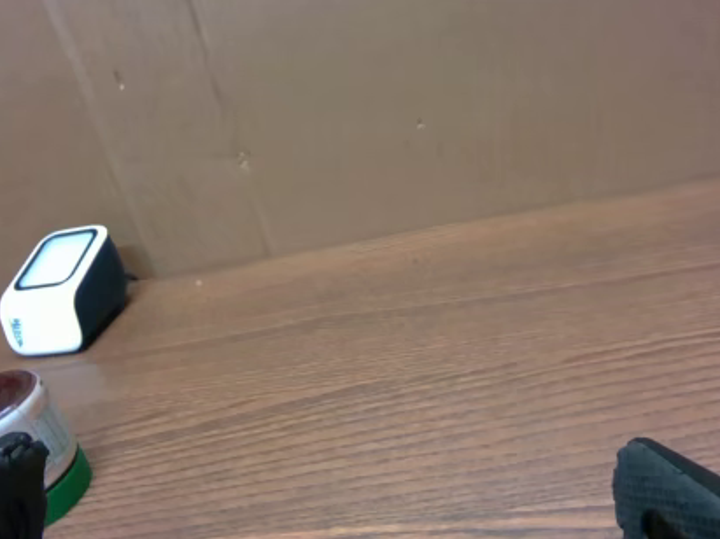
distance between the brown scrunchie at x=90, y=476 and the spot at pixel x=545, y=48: Not in this picture
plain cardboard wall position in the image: x=489, y=84
